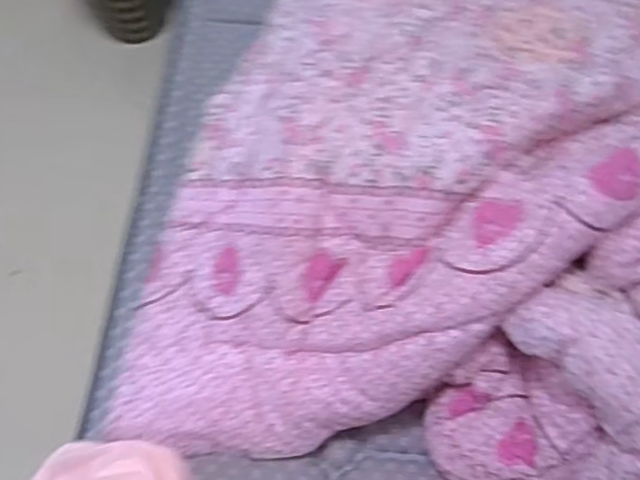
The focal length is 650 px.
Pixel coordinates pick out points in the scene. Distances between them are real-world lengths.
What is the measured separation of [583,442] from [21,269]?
149.4cm

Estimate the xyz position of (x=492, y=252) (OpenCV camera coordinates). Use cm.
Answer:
(19.6, 1.7, 72.4)

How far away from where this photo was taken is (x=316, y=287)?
2.828ft

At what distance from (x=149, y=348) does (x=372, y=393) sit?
0.32 meters

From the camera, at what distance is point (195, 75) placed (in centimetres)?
119.7

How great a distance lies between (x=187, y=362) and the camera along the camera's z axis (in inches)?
35.14

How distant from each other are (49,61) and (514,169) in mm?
1345

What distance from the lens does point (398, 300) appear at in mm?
791

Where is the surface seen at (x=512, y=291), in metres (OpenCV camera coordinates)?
(0.217, 0.061, 0.712)

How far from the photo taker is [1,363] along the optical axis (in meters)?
1.72

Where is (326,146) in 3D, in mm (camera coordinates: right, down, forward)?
(14, -110, 872)

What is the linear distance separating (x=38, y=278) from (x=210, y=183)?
1.01 m

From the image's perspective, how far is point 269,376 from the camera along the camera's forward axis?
0.87m

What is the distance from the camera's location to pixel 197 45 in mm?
1230

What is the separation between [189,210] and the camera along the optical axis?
0.94 metres

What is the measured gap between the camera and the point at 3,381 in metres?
1.72
